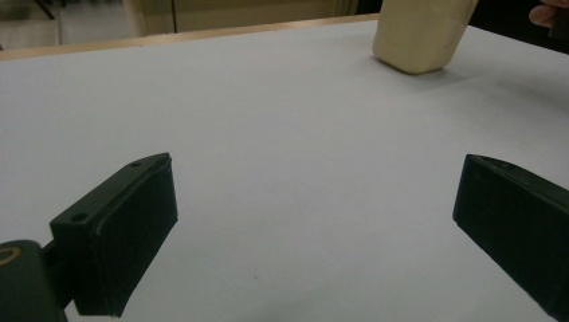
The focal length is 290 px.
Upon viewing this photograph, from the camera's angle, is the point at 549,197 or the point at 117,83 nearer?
the point at 549,197

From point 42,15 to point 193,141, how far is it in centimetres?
336.7

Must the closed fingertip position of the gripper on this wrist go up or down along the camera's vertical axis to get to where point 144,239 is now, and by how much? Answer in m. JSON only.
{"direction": "down", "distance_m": 0.019}

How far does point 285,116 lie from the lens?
0.890 ft

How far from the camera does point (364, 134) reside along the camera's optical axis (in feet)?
0.84

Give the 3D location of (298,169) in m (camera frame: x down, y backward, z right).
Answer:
(0.006, -0.216, 0.010)

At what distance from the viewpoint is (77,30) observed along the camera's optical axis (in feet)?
7.70

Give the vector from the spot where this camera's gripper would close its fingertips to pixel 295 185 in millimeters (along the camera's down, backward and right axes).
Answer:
(15, -91, -2)

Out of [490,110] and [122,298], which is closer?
[122,298]

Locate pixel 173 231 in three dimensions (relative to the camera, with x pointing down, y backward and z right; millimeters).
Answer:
(41, -168, -64)

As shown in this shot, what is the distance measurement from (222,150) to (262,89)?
4.30 inches

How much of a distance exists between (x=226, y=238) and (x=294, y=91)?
18.9 cm

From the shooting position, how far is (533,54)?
463mm

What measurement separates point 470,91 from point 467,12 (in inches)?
3.54

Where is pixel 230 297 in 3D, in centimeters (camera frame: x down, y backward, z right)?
(6.7, -14.2, -2.7)

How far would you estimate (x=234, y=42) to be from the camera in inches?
16.07

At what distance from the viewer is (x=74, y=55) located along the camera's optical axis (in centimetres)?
33.3

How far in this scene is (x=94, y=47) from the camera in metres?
0.40

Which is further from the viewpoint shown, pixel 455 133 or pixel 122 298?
pixel 455 133

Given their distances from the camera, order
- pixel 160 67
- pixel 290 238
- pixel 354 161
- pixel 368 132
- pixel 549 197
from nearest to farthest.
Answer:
pixel 549 197 → pixel 290 238 → pixel 354 161 → pixel 368 132 → pixel 160 67

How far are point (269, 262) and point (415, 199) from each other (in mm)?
112

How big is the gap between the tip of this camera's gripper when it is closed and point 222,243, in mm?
82

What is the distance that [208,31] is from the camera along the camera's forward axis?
47.9 cm

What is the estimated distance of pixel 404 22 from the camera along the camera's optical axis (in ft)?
1.11

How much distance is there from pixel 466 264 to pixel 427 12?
0.28 metres

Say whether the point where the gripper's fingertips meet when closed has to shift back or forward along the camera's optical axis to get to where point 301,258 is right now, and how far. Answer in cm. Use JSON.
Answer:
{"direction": "forward", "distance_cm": 4.9}

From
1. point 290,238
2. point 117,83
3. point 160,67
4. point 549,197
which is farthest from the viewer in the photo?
point 160,67
